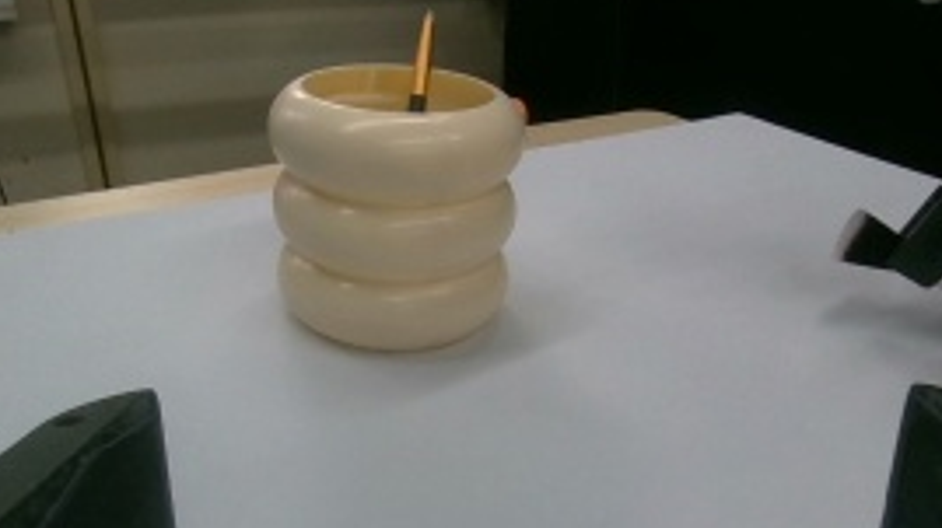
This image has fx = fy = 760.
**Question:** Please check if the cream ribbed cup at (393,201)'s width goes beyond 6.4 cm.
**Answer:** Yes.

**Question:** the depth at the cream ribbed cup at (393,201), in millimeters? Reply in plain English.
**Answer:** Measured from the camera, the cream ribbed cup at (393,201) is 280 mm away.

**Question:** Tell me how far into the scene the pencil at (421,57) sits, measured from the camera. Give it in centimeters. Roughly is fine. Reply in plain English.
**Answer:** From the viewpoint of this photo, the pencil at (421,57) is 33 cm away.

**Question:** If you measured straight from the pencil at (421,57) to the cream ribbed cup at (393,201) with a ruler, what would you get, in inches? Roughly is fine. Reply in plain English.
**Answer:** The Euclidean distance from the pencil at (421,57) to the cream ribbed cup at (393,201) measures 3 in.

